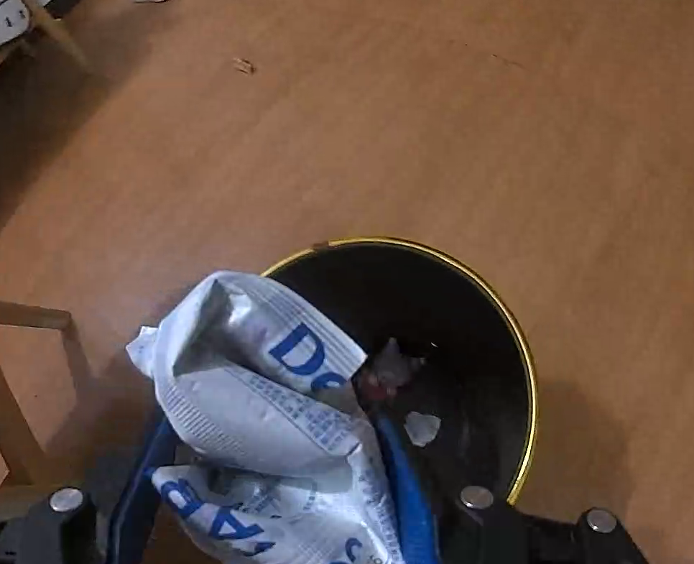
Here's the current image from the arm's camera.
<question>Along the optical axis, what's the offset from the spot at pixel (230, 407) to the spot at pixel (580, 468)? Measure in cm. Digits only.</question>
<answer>36.3</answer>
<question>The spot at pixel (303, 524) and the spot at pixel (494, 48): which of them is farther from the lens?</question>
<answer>spot at pixel (494, 48)</answer>
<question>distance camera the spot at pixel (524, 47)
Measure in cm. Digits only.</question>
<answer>71.2</answer>
